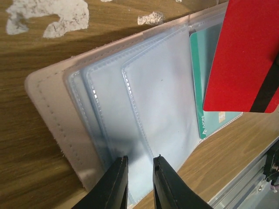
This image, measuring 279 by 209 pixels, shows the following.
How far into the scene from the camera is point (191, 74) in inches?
4.61

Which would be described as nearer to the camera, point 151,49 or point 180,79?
point 151,49

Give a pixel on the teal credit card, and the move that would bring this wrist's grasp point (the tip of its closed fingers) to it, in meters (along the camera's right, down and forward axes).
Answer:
(205, 87), offset (0.047, -0.048, 0.027)

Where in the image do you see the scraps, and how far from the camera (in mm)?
[65, 13], 69 mm

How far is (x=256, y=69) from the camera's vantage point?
110mm

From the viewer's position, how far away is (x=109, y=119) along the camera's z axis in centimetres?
8.6

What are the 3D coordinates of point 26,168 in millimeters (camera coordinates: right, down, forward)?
(-49, 27, 73)

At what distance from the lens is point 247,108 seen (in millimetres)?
128

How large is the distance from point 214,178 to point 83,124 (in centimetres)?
17.6

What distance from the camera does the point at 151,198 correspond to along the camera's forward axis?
0.13 meters

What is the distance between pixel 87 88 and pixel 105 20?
1.33 inches

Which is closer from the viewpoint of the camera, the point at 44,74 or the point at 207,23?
the point at 44,74

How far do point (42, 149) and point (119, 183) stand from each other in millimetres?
37

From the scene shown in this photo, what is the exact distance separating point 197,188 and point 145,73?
0.465 feet

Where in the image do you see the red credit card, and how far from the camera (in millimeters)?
(244,52), 105 millimeters

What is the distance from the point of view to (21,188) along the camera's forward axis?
0.07 meters

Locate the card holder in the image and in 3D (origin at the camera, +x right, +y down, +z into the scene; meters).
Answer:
(48, 109), at (-0.037, 0.001, 0.070)

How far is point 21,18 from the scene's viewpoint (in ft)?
0.20

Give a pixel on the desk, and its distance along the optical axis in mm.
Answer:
[26,165], 73 mm

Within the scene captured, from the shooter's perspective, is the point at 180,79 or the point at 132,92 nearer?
the point at 132,92

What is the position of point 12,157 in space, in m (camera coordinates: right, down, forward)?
(-0.052, 0.021, 0.069)

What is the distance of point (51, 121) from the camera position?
7.2cm
